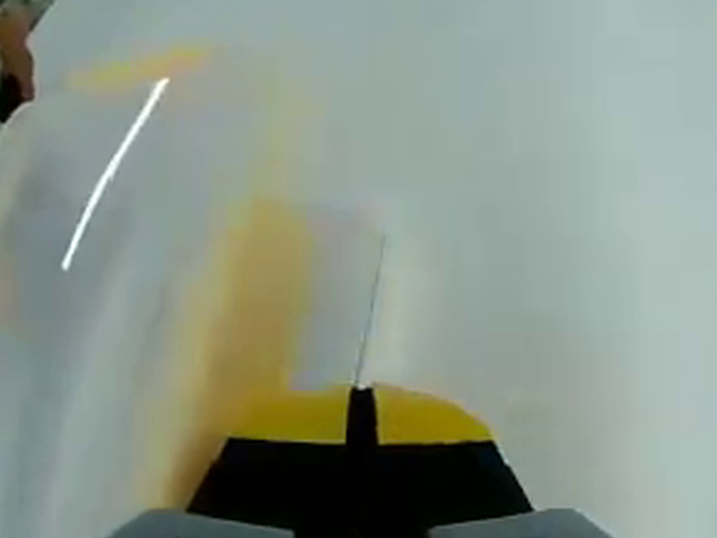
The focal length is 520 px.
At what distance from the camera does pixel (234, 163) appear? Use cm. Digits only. 22.5
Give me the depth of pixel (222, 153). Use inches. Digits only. 9.1
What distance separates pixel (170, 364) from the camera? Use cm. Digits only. 19.7
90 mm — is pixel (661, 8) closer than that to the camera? No.
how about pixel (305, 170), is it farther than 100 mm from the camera Yes.
